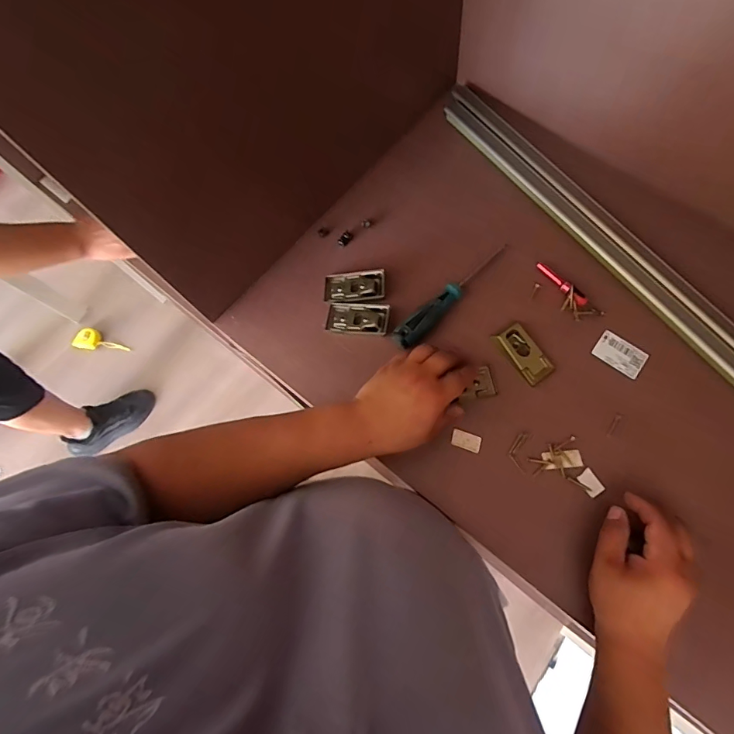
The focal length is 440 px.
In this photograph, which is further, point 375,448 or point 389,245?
point 389,245

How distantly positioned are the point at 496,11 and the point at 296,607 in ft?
2.378

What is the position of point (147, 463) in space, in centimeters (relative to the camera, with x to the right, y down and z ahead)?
(-18.0, 8.0, 39.0)

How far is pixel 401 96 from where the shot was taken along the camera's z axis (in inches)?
23.97

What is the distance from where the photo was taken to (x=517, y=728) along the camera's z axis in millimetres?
273

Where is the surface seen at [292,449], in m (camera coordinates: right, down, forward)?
(-0.068, 0.078, 0.435)

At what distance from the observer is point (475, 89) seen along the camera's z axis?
0.696 meters

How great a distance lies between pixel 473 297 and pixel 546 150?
0.336 m

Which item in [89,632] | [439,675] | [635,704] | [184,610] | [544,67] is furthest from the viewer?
[544,67]

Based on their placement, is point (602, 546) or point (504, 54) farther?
point (504, 54)

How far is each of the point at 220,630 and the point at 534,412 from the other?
397 mm

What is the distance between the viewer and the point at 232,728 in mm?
206

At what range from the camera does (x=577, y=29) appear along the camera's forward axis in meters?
0.559

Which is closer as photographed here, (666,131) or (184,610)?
(184,610)

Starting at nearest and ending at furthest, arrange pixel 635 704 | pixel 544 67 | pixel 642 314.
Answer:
pixel 635 704, pixel 642 314, pixel 544 67

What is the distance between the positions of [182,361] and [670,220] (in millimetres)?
1564

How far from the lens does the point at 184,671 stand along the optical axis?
21.7 cm

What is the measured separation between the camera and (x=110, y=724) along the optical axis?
193 mm

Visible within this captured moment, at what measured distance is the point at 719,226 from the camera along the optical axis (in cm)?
59.9

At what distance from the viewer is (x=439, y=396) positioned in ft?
1.534

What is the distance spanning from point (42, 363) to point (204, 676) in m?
1.964

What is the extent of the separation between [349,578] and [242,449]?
0.537 ft

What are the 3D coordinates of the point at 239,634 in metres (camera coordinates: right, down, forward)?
(-0.065, 0.141, 0.245)
